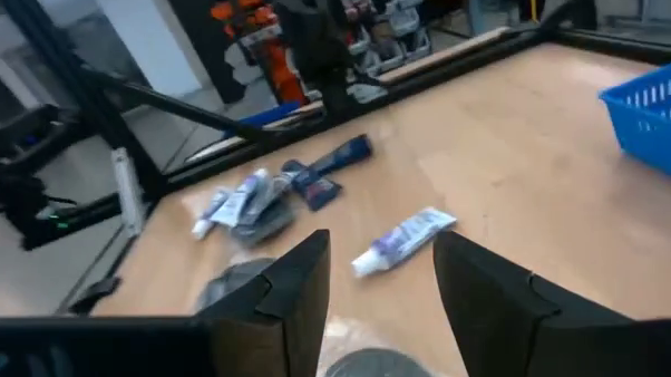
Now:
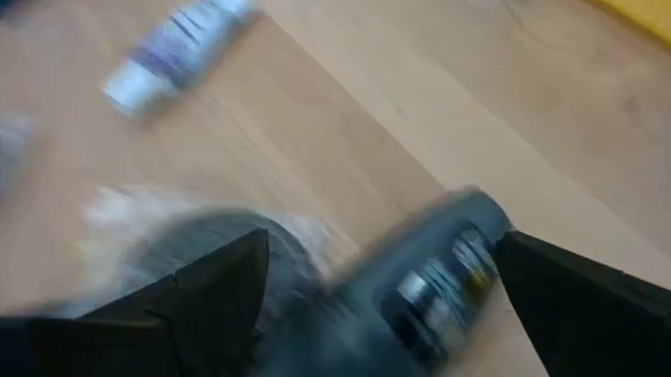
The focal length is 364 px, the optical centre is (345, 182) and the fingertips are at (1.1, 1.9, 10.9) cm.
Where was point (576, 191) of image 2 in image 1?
out of view
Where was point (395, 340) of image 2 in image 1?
out of view
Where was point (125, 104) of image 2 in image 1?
[359, 271]
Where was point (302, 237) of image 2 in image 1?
out of view
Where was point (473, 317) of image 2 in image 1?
out of view
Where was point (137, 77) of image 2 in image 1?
[370, 257]
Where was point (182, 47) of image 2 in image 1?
[400, 242]
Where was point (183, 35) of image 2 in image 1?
[403, 234]
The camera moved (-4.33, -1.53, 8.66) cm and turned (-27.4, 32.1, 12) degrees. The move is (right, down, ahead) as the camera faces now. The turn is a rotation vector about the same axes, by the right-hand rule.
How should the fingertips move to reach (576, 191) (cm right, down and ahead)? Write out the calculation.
Same point in image 1: out of view, so can't triangulate
Depth ≈ 15.2 cm
Right of the camera = (x − centre x) × depth / focal length = (576 − 345) × 15.2 / 364 = 9.6 cm
Down from the camera = (y − centre y) × depth / focal length = (191 − 182) × 15.2 / 364 = 0.4 cm
From the fingertips = (right, down, depth) − fingertips = (9.6, 0.4, 15.2) − (1.1, 1.9, 10.9) = (8.5, -1.5, 4.3) cm
Is that point where the fingertips would close? no
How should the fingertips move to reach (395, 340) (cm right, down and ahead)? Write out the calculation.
Same point in image 1: out of view, so can't triangulate
Depth ≈ 11.0 cm
Right of the camera = (x − centre x) × depth / focal length = (395 − 345) × 11.0 / 364 = 1.5 cm
Down from the camera = (y − centre y) × depth / focal length = (340 − 182) × 11.0 / 364 = 4.8 cm
From the fingertips = (right, down, depth) − fingertips = (1.5, 4.8, 11.0) − (1.1, 1.9, 10.9) = (0.4, 2.9, 0.1) cm
Is that point where the fingertips would close? no
